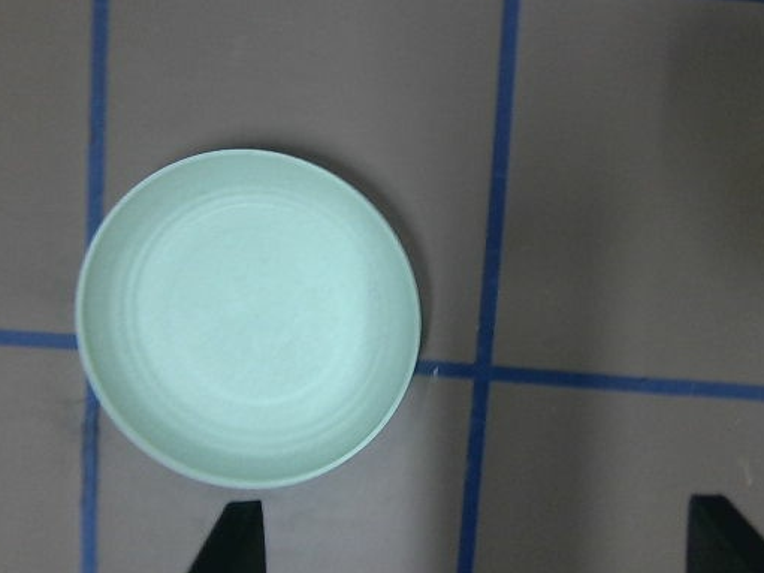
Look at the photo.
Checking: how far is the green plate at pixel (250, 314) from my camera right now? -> 18.3 inches.
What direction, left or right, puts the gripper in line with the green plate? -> Left.
